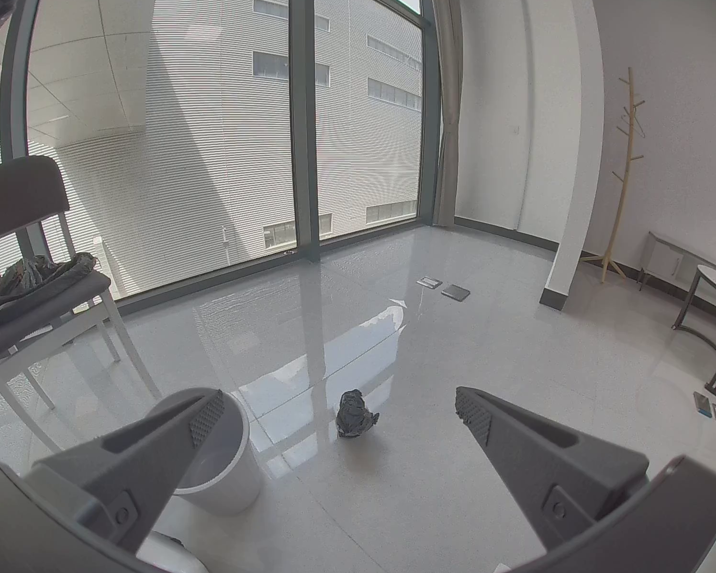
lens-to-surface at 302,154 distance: 1.255 meters
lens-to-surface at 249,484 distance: 0.356 meters
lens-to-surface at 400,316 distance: 1.043 meters
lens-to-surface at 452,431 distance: 0.589 meters
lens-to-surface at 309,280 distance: 1.289 meters
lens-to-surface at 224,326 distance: 0.918 meters
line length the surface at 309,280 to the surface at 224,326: 0.508 meters
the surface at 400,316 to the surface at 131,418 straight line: 1.029 meters
